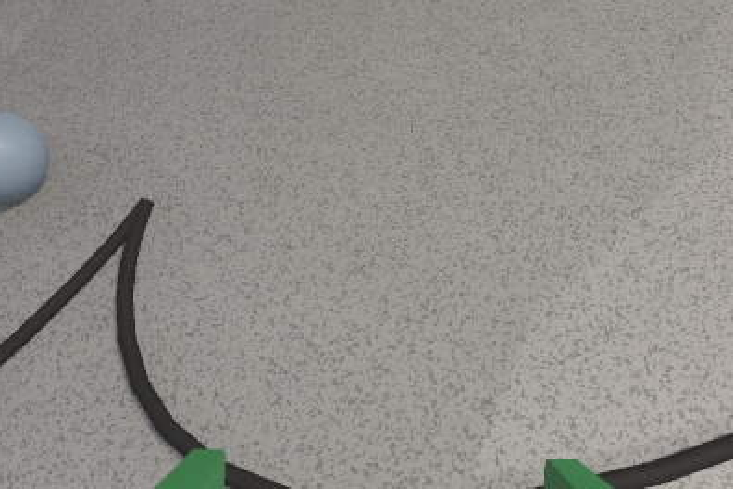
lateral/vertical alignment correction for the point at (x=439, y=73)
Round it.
right 4 cm, then up 13 cm
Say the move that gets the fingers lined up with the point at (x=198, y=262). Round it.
left 7 cm, then up 3 cm
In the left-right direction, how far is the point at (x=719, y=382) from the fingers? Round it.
right 12 cm
